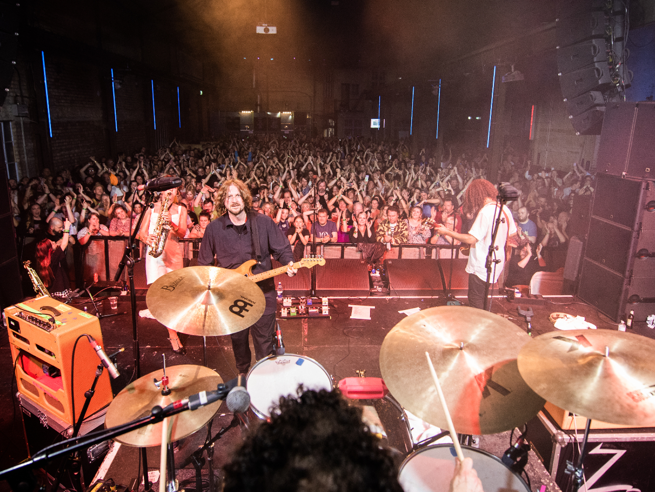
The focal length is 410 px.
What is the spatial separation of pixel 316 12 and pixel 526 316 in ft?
46.7

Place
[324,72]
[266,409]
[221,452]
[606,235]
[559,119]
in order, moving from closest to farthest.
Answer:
[266,409], [221,452], [606,235], [559,119], [324,72]

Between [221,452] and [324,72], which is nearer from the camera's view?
[221,452]

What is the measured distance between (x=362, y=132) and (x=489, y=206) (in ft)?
95.5

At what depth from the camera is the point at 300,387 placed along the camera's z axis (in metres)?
1.12

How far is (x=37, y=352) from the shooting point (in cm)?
297

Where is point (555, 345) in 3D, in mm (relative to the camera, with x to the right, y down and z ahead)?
(1002, 439, 1805)

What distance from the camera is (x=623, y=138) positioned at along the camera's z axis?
524 cm

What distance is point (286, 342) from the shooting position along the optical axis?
455cm

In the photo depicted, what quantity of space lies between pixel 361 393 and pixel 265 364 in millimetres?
611

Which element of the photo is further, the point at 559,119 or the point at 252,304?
the point at 559,119

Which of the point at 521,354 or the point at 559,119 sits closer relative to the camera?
the point at 521,354

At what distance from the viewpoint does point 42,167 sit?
1081cm

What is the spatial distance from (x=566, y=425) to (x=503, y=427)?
4.28 ft

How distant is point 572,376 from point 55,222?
6233 millimetres

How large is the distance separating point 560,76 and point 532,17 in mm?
7374

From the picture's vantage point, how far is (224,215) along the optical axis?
3.60 meters

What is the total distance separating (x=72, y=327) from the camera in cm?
289

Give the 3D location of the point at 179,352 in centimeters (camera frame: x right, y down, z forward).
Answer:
(-157, 112, 433)

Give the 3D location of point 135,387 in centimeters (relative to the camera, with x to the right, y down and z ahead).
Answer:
(-105, 78, 225)

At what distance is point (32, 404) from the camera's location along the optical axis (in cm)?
310

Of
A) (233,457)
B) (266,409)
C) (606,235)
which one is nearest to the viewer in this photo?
(233,457)

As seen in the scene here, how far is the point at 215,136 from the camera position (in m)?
31.5
